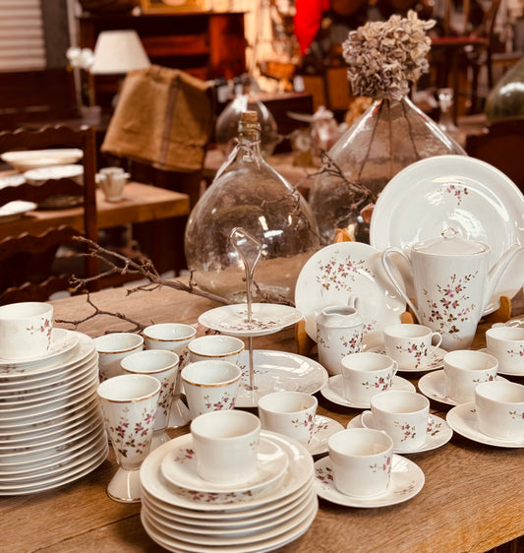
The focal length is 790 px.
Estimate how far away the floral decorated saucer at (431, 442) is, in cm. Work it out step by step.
Endpoints: (346, 427), (453, 432)
Real size ≈ 14.3 cm
Size in the image = √((453 − 346)² + (432 − 427)²) = 107 px
Distance from the camera = focal length × real size ÷ size in the image = 790 × 14.3 ÷ 107 = 105.6 cm
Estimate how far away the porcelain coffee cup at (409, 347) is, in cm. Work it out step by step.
Endpoints: (384, 344), (441, 344)
Real size ≈ 9.1 cm
Size in the image = 441 − 384 = 57 px
Distance from the camera = focal length × real size ÷ size in the image = 790 × 9.1 ÷ 57 = 126.1 cm
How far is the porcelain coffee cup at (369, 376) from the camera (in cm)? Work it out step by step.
Endpoints: (341, 370), (397, 370)
Real size ≈ 8.0 cm
Size in the image = 397 − 341 = 56 px
Distance from the camera = focal length × real size ÷ size in the image = 790 × 8.0 ÷ 56 = 112.9 cm
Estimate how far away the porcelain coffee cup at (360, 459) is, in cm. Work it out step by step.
Endpoints: (360, 428), (360, 499)
Real size ≈ 8.1 cm
Size in the image = 499 − 428 = 71 px
Distance from the camera = focal length × real size ÷ size in the image = 790 × 8.1 ÷ 71 = 90.1 cm
